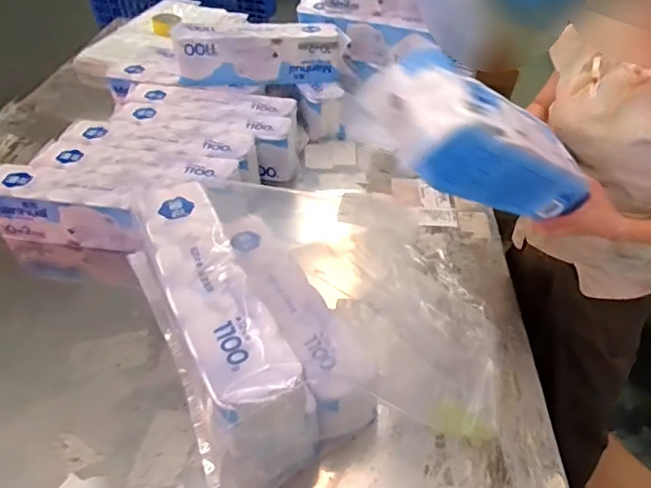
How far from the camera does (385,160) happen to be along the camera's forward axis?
141.2cm

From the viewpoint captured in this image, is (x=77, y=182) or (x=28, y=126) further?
(x=28, y=126)

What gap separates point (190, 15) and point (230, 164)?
1.478 metres

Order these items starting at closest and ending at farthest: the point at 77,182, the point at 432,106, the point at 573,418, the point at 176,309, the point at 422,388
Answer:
the point at 432,106, the point at 176,309, the point at 422,388, the point at 573,418, the point at 77,182

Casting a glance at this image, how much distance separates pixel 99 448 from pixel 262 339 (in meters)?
0.390

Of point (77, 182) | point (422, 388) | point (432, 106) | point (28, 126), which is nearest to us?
point (432, 106)

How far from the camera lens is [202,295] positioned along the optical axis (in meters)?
0.677

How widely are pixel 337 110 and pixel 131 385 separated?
970mm

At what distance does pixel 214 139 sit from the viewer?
4.147 ft

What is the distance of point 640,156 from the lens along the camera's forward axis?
774mm

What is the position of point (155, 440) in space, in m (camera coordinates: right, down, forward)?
(-0.269, 0.316, 0.792)

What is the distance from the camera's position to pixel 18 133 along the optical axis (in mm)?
1597

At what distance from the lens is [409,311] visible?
0.976m

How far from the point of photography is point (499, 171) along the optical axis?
65.5 centimetres

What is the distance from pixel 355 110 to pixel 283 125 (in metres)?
0.253

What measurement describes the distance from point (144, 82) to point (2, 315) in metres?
0.858

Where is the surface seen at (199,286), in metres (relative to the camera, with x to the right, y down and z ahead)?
(-0.171, 0.060, 0.689)

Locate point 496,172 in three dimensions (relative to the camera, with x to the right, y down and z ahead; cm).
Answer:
(23.7, -9.9, 65.5)

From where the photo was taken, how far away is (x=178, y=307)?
66.2 cm

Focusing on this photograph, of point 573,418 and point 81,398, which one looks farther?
point 573,418

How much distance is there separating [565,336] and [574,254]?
0.177m

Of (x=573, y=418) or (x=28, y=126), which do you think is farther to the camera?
(x=28, y=126)

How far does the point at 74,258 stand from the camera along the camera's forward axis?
3.850 ft
